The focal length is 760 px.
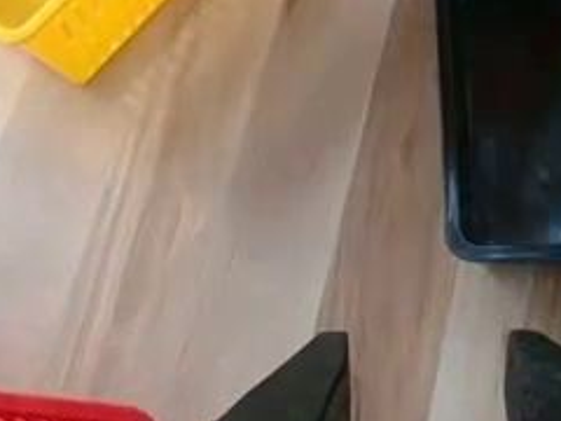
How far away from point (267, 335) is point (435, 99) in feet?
0.363

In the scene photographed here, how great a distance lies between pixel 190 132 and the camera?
29.8 cm

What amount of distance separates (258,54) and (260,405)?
0.242 metres

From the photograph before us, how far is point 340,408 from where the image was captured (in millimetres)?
83

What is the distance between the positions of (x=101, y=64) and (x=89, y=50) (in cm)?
1.3

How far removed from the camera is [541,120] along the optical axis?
278mm

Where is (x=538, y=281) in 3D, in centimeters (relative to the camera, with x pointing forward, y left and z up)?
(25.8, -9.1, -2.5)

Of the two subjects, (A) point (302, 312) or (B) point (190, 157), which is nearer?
(A) point (302, 312)

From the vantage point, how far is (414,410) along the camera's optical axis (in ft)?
0.814

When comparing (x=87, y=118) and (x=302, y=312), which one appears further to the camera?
(x=87, y=118)

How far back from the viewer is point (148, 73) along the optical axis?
309 mm

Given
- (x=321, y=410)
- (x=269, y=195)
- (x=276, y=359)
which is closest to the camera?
(x=321, y=410)

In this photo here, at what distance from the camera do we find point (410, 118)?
28.8 centimetres

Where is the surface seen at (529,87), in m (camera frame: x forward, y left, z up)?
(0.283, -0.096, 0.047)

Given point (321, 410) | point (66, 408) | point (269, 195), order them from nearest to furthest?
point (321, 410) → point (66, 408) → point (269, 195)

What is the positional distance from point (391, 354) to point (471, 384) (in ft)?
0.094

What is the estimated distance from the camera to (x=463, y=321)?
25.7 centimetres

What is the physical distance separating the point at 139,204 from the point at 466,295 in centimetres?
12.5

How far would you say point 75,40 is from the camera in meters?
0.283

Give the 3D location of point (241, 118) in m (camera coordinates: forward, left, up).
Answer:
(0.297, 0.014, 0.035)

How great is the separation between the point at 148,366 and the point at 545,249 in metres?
0.140

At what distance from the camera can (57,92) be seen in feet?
1.023

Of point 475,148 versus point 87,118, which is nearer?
point 475,148
